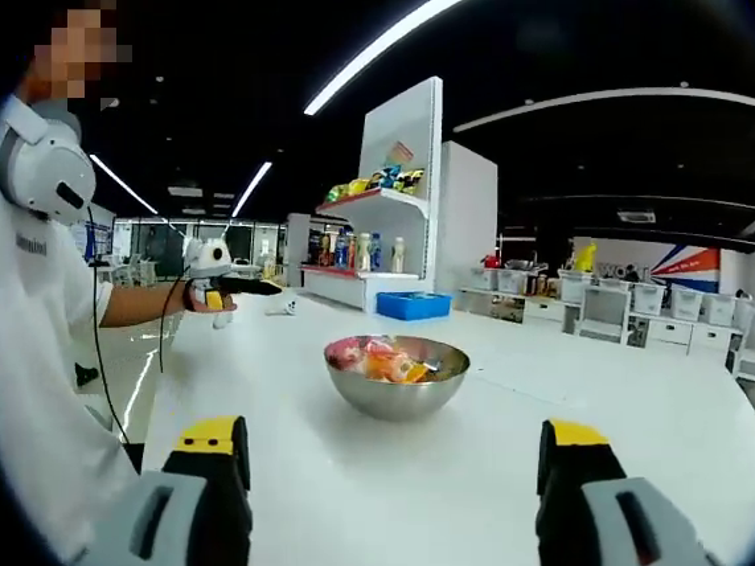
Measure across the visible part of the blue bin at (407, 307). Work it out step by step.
True size ≈ 31.1 cm
Opposite edges: (377, 306), (450, 306)
Size in the image = 450 − 377 = 73 px
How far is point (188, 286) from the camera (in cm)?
44.0
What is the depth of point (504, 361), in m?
0.62
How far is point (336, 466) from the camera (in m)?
0.25
